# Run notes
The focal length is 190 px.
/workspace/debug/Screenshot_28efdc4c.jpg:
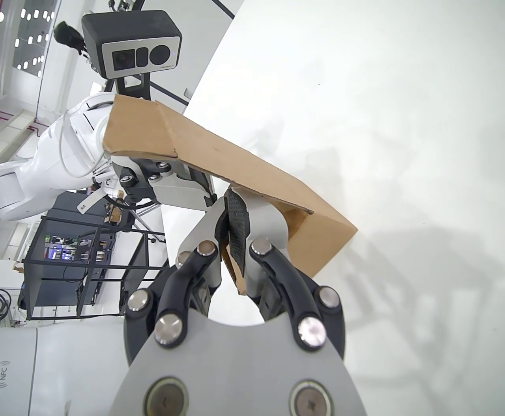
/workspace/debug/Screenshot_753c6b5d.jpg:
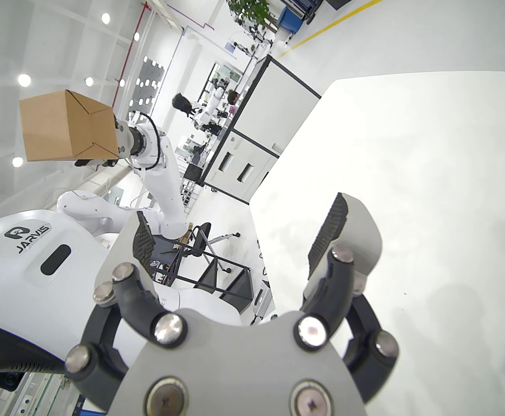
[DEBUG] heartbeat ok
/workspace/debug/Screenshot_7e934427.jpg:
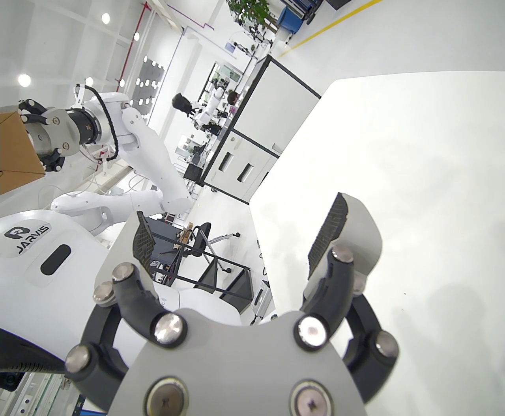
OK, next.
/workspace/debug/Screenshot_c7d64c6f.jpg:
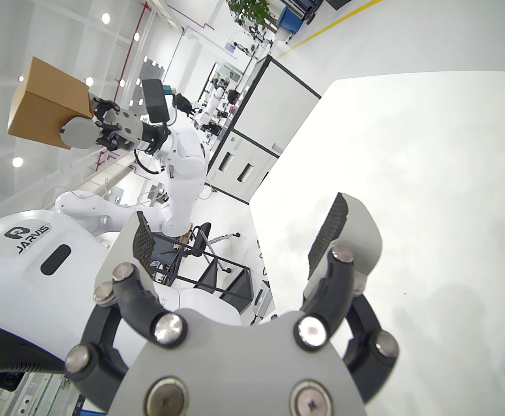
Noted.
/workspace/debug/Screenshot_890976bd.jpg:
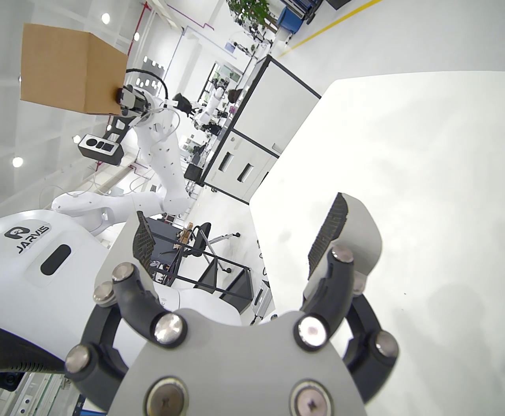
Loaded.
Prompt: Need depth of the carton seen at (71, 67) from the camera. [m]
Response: Approx. 0.181 m.

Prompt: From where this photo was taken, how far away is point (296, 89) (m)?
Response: Approx. 0.877 m.

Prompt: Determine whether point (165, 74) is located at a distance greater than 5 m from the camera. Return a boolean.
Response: True

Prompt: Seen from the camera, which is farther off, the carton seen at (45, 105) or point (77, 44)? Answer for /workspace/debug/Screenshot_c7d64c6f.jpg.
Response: Point (77, 44).

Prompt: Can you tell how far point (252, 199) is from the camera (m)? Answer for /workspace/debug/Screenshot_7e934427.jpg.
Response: Approx. 0.858 m.

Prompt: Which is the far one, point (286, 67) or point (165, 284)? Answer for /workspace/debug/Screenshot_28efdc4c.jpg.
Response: Point (286, 67).

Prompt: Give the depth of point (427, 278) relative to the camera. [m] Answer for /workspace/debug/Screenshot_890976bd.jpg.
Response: Approx. 0.229 m.

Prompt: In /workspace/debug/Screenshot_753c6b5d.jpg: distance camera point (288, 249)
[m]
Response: Approx. 0.504 m.

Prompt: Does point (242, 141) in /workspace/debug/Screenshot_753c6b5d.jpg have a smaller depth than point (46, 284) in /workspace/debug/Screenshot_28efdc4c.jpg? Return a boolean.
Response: True

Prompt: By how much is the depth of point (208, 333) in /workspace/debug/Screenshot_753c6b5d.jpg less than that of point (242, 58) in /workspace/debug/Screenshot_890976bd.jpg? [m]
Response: 5.978 m.

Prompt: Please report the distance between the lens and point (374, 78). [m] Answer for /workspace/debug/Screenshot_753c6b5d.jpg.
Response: Approx. 0.479 m.

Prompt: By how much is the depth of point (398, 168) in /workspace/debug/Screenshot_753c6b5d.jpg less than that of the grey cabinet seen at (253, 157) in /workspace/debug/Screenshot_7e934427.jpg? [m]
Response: 0.739 m.

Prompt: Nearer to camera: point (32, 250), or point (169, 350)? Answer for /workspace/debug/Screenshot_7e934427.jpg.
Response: Point (169, 350).

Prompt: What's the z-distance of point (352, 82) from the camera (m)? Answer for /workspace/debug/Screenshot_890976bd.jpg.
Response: Approx. 0.557 m.

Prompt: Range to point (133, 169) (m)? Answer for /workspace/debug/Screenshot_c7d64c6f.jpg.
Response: Approx. 6.042 m.

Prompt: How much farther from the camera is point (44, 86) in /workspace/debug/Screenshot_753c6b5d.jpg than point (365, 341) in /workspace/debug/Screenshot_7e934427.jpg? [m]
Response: 3.800 m.

